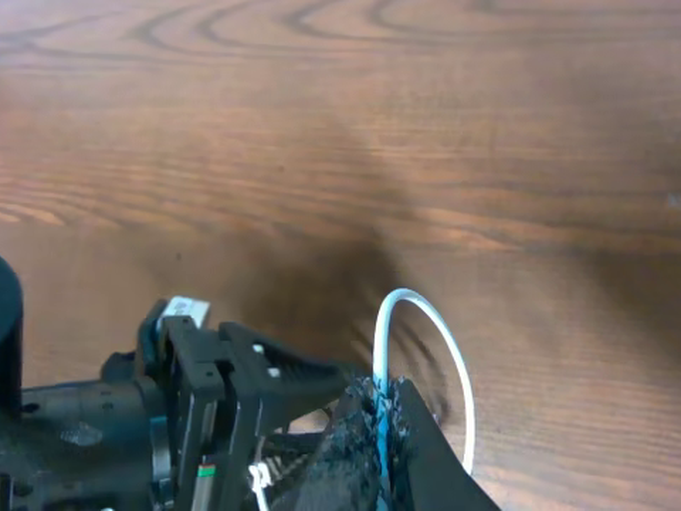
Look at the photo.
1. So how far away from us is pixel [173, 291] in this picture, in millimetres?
415 mm
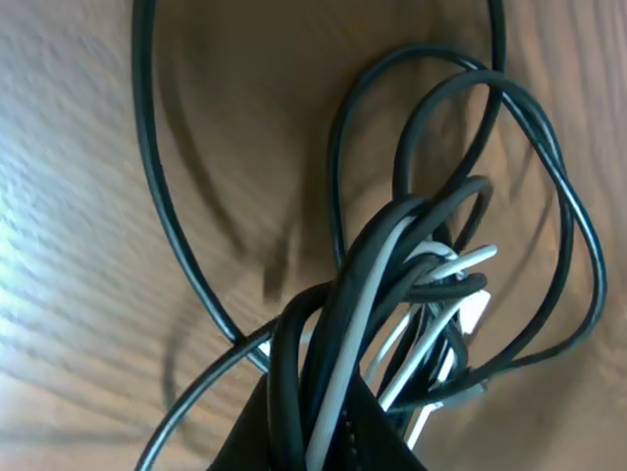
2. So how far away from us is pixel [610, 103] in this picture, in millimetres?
215 mm
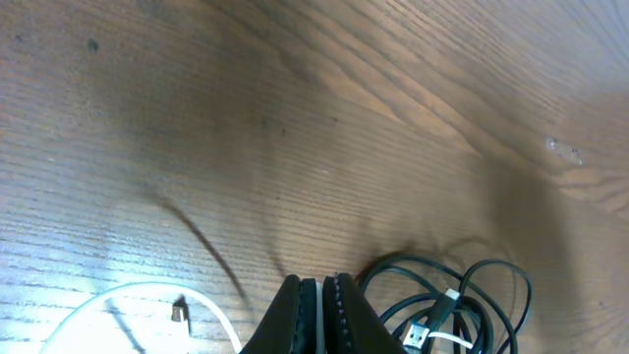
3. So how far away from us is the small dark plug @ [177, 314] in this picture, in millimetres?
177 mm
